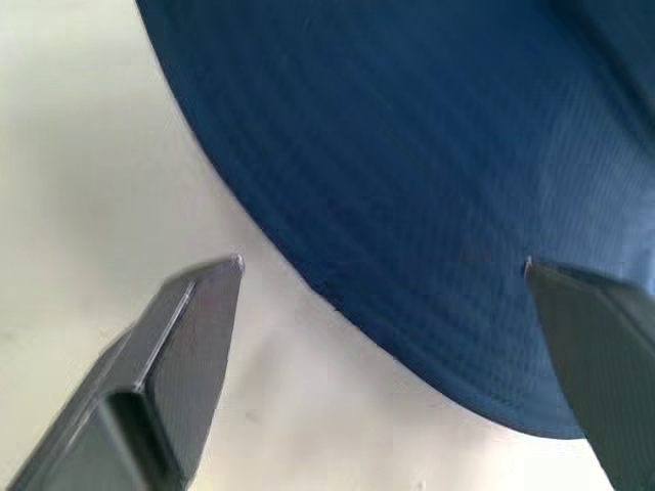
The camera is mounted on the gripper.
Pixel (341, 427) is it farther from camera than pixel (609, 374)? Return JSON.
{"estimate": true}
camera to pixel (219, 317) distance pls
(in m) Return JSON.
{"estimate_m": 0.087}
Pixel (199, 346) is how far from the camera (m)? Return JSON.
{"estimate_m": 0.075}
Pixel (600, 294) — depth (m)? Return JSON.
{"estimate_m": 0.072}
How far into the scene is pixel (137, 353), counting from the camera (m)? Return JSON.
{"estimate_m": 0.061}
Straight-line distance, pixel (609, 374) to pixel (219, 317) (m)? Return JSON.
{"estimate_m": 0.075}
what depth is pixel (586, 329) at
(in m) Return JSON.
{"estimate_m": 0.076}
